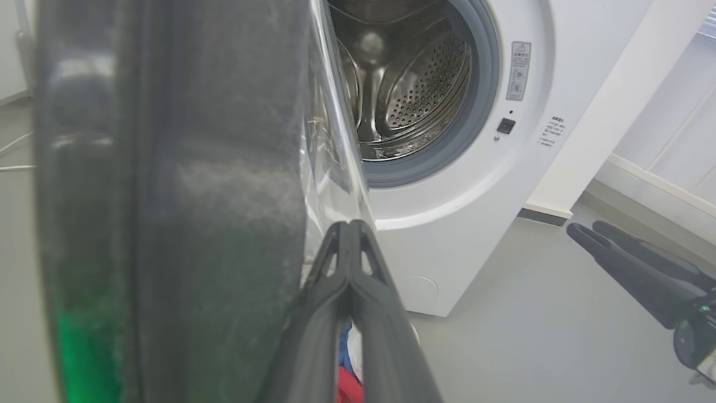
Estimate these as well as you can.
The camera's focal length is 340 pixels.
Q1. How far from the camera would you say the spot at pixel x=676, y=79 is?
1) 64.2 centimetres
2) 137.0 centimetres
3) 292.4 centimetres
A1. 2

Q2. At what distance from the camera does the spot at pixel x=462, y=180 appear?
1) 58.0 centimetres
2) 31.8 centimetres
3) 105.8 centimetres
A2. 1

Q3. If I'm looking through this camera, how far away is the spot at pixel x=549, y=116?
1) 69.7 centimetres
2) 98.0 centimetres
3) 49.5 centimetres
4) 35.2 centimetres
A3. 3

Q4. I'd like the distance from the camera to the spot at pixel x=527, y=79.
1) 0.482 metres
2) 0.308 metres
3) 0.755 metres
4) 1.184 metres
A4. 1

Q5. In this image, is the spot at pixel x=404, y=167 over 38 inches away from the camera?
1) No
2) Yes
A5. 1

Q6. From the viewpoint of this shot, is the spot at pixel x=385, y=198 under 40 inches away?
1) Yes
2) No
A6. 1

